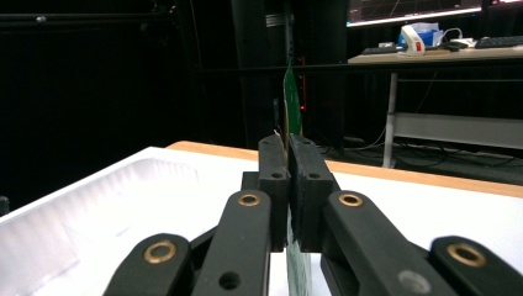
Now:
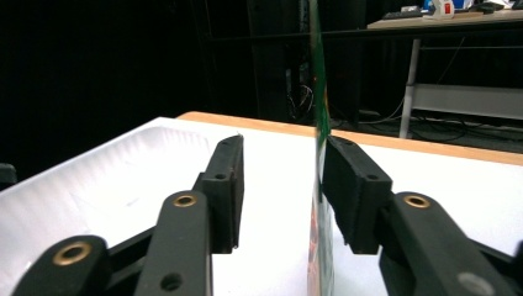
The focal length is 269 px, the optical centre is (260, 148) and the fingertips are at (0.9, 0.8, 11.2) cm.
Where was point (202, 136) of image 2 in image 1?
[192, 167]
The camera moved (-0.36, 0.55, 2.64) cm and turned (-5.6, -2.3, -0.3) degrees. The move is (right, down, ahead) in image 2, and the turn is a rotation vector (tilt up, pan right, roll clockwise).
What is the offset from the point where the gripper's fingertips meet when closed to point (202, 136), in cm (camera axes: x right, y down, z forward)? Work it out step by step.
In image 1: (192, 167)
Lens distortion: small
Corrected for the turn = (192, 167) rotated by (5.6, 2.3, 0.3) degrees = (203, 140)
Parallax in y = 140 - 136 = 4 px, too small to triangulate
Depth by eye ≈ 34.9 cm
Right of the camera = (x - centre x) × depth / focal length = (202 - 260) × 34.9 / 269 = -7.5 cm
Down from the camera = (y - centre y) × depth / focal length = (136 - 148) × 34.9 / 269 = -1.6 cm
Offset = (right, down, depth) - fingertips = (-7.5, -1.6, 34.9) - (0.9, 0.8, 11.2) = (-8.4, -2.4, 23.7) cm
Between the fingers? no
